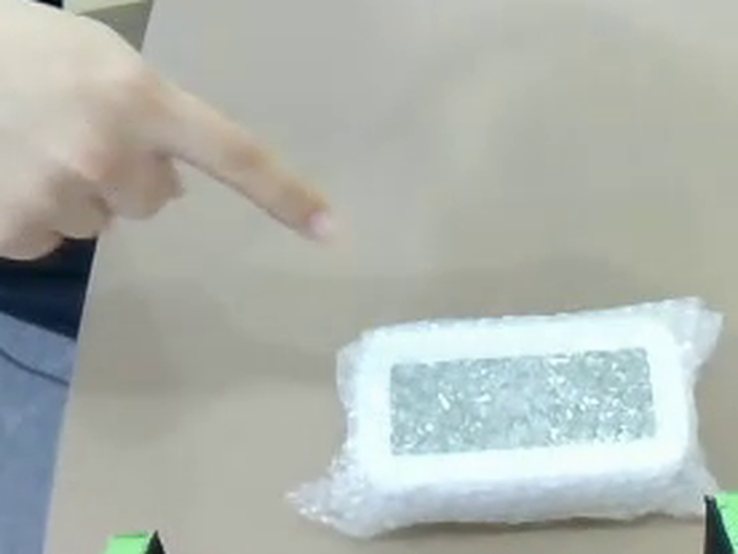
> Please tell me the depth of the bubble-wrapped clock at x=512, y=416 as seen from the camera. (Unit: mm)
391 millimetres
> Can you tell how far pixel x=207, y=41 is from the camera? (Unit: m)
0.605 metres
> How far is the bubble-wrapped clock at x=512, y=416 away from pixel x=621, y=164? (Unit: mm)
180 millimetres
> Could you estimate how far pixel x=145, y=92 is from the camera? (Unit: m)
0.324 metres
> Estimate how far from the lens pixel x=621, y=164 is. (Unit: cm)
50.5 centimetres
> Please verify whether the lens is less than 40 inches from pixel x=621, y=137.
Yes
